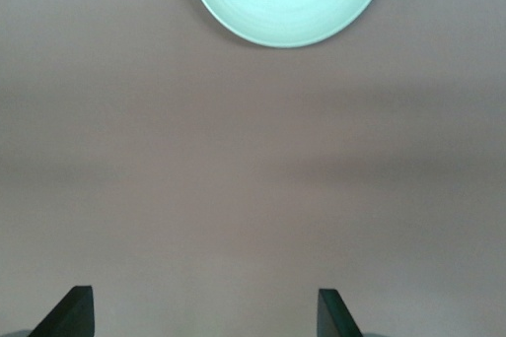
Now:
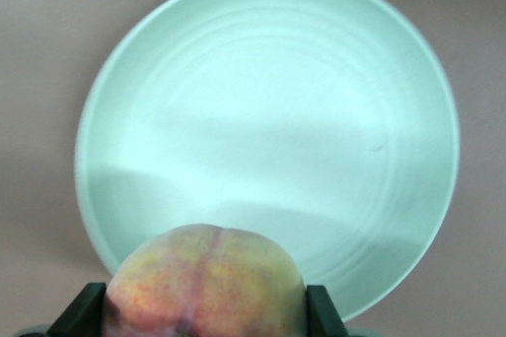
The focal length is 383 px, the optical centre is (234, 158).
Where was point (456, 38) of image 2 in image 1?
out of view
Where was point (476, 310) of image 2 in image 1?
[445, 6]
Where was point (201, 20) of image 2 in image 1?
out of view
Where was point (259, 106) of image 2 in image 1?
out of view
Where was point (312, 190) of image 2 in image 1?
out of view
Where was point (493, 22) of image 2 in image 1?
out of view
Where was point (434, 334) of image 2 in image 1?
[420, 30]
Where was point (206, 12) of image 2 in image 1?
out of view
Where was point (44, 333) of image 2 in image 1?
on the gripper
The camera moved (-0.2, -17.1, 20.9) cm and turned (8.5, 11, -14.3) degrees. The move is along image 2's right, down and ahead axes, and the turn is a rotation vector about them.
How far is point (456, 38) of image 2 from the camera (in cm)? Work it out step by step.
Match in image 1: out of view, so can't triangulate
Depth ≈ 23.9 cm
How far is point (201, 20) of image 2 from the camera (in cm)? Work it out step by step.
Match in image 1: out of view, so can't triangulate
Depth ≈ 21.0 cm
